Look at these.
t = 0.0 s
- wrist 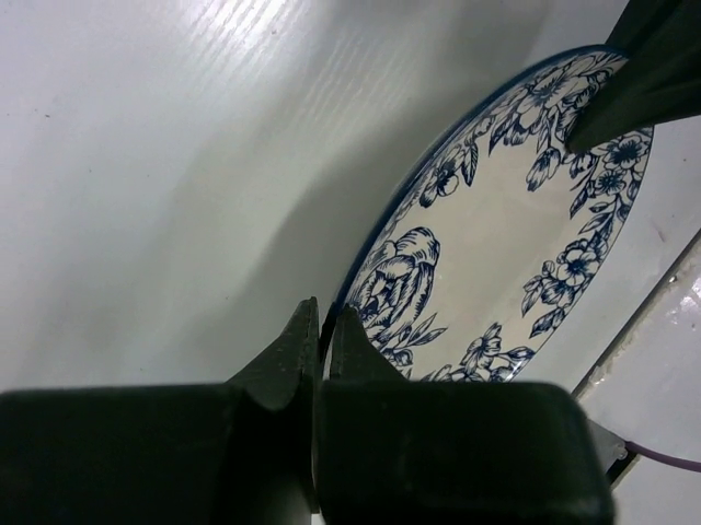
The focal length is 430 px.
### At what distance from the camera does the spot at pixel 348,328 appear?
11.9 cm

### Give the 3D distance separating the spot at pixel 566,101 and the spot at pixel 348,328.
13.4 cm

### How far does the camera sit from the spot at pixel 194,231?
19.6 cm

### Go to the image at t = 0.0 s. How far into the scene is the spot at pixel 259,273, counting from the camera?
21.3 cm

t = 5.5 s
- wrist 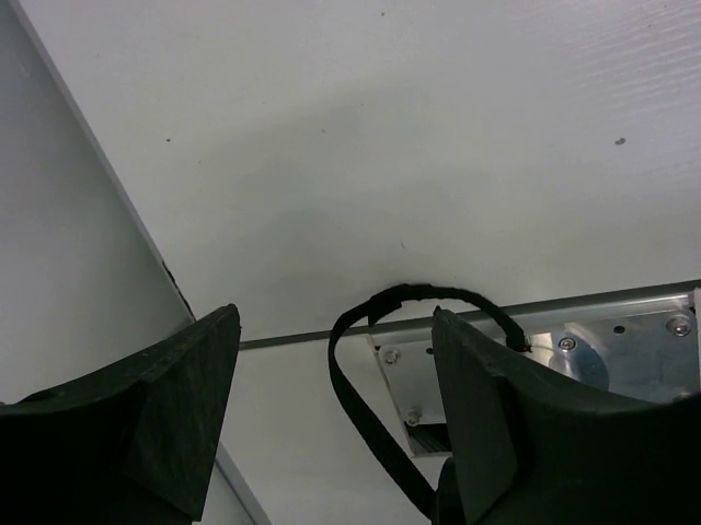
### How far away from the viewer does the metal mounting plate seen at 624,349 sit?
25.7 cm

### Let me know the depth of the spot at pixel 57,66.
29.4 cm

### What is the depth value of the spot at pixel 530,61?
21.8 cm

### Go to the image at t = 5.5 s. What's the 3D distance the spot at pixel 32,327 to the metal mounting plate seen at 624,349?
43.1 cm

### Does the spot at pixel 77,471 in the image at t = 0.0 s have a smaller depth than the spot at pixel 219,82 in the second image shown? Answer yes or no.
yes

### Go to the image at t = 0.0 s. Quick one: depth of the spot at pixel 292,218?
20.9 cm

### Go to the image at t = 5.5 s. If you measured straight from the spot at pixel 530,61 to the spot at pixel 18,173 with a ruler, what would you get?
37.8 cm

